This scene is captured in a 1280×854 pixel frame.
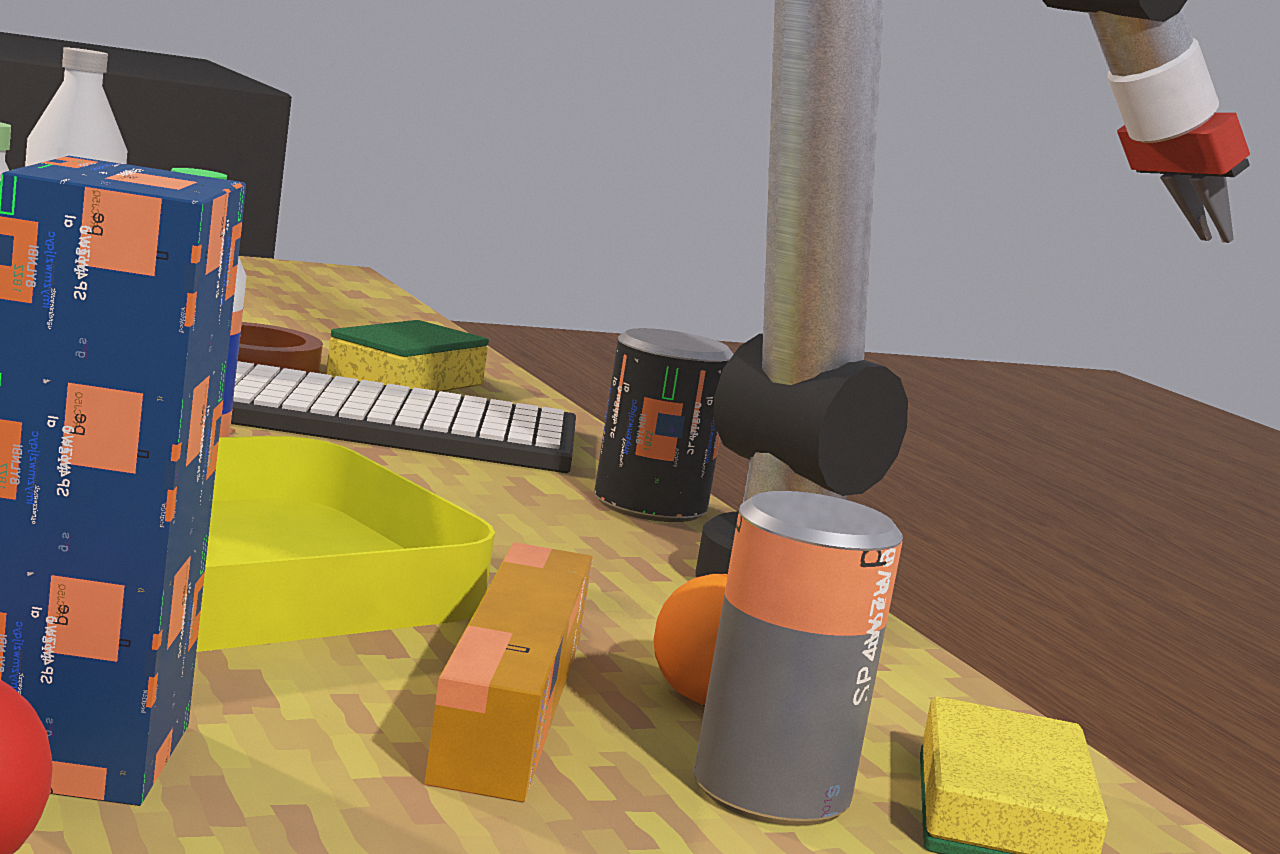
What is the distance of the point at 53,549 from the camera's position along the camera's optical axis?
0.62 meters

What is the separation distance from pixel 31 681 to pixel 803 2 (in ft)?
1.62

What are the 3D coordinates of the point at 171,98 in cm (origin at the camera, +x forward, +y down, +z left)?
(251.1, -46.1, 65.7)

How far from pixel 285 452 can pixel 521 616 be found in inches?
12.09

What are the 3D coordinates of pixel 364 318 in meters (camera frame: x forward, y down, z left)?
(1.638, -0.099, 0.252)

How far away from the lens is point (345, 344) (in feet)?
4.45

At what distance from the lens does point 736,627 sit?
0.71m

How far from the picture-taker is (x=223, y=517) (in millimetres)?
980

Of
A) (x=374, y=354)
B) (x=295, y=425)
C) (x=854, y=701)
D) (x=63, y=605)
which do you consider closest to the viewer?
(x=63, y=605)

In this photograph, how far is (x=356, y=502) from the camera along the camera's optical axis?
1.01 metres

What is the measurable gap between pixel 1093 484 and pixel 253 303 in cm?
361.3

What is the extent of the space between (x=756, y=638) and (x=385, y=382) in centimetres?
69.6

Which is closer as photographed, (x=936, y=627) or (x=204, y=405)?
(x=204, y=405)

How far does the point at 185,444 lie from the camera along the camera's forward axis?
24.67 inches

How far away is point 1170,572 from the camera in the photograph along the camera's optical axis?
4.07 m

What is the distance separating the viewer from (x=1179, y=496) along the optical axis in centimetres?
488.3

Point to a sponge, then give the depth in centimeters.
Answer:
[1007,783], 71.5 centimeters

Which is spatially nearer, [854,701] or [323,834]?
[323,834]
